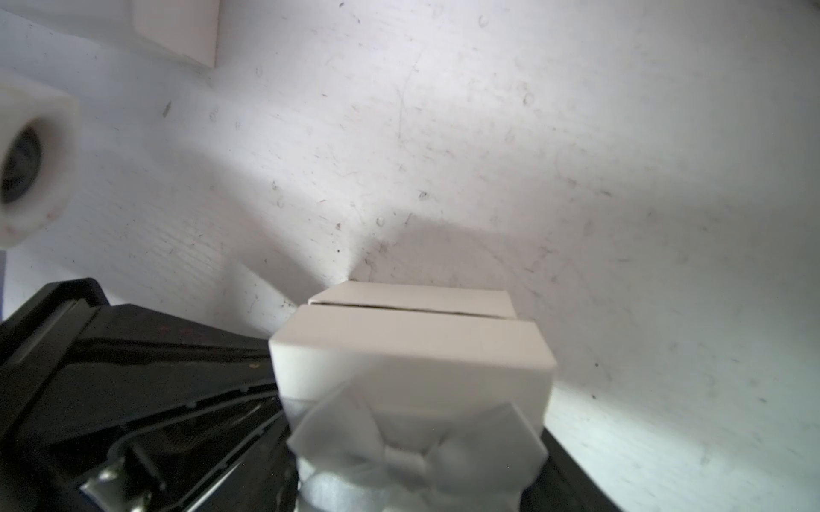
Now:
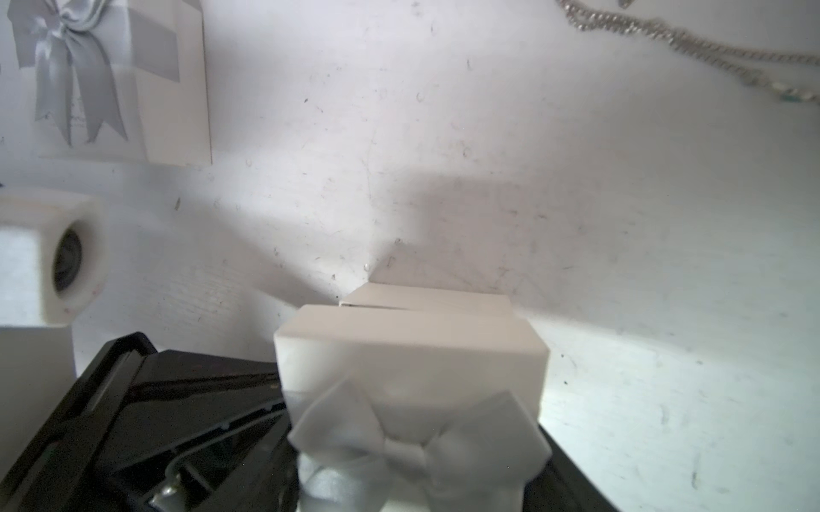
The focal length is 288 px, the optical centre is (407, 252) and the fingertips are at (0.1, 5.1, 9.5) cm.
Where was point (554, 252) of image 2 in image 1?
[612, 238]
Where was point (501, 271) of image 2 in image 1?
[543, 251]
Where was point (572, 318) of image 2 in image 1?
[616, 321]
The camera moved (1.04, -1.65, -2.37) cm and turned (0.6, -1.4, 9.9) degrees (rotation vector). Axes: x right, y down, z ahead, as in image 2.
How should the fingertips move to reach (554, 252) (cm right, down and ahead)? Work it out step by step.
Match in image 1: (612, 238)
Lens distortion: small
Without the rotation = (612, 238) rotated by (-0.6, 1.4, -9.9) degrees = (617, 205)
Parallax in x = 617 - 554 = 63 px
Pixels from centre = 617 - 407 = 210 px
Depth = (focal length * move right - pixels from centre * move ahead) / parallax = (288 * 1.04 - 210 * (-2.37)) / 63 = (299.52 - (-497.7)) / 63 = 797.22 / 63 = 12.7 cm
Right of the camera = (x - centre x) * depth / focal length = (554 - 407) * 12.7 / 288 = 6.5 cm
Down from the camera = (y - centre y) * depth / focal length = (252 - 252) * 12.7 / 288 = 0.0 cm
Offset = (right, down, depth) - fingertips = (6.5, 0.0, 12.7) - (0.1, 5.1, 9.5) = (6.4, -5.1, 3.2) cm
Between the fingers? no
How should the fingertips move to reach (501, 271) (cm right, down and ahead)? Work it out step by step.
Match in image 1: (543, 251)
Lens distortion: small
Without the rotation = (543, 251) rotated by (-0.6, 1.4, -9.9) degrees = (550, 230)
Parallax in x = 550 - 501 = 49 px
Pixels from centre = 550 - 407 = 143 px
Depth = (focal length * move right - pixels from centre * move ahead) / parallax = (288 * 1.04 - 143 * (-2.37)) / 49 = (299.52 - (-338.91)) / 49 = 638.43 / 49 = 13.0 cm
Right of the camera = (x - centre x) * depth / focal length = (501 - 407) * 13.0 / 288 = 4.2 cm
Down from the camera = (y - centre y) * depth / focal length = (271 - 252) * 13.0 / 288 = 0.9 cm
Offset = (right, down, depth) - fingertips = (4.2, 0.9, 13.0) - (0.1, 5.1, 9.5) = (4.1, -4.2, 3.5) cm
Between the fingers? no
